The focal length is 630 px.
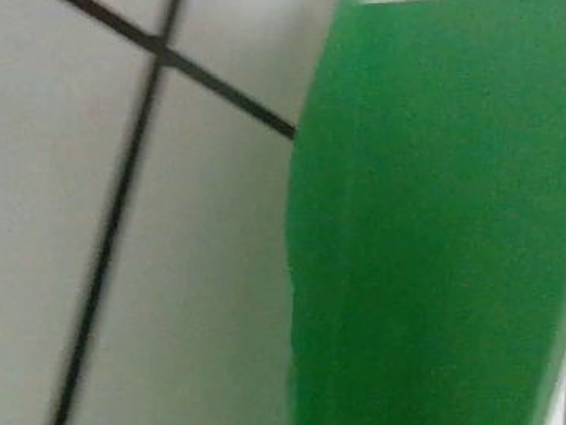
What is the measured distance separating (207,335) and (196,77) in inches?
2.09

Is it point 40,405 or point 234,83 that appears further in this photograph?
point 234,83

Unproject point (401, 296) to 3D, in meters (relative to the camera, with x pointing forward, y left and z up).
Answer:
(0.123, -0.023, -0.017)

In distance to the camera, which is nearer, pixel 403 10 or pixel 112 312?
pixel 112 312

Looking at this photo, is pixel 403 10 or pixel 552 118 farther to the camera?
pixel 403 10

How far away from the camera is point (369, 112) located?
0.476 ft

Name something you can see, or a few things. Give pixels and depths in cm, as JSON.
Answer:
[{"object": "green paper", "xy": [453, 218], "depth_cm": 11.3}]

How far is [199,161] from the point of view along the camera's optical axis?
0.130 metres

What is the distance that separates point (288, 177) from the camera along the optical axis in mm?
147

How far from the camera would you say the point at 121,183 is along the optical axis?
11.7cm

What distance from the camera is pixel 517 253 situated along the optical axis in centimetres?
10.0

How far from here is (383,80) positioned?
14.3 centimetres

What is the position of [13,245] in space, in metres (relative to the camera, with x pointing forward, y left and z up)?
(0.102, 0.044, -0.005)

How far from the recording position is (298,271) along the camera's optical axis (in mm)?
145

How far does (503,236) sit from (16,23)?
88 millimetres

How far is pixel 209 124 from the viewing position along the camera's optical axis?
0.133m

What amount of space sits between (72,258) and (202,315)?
1.17 inches

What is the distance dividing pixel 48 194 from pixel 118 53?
0.103ft
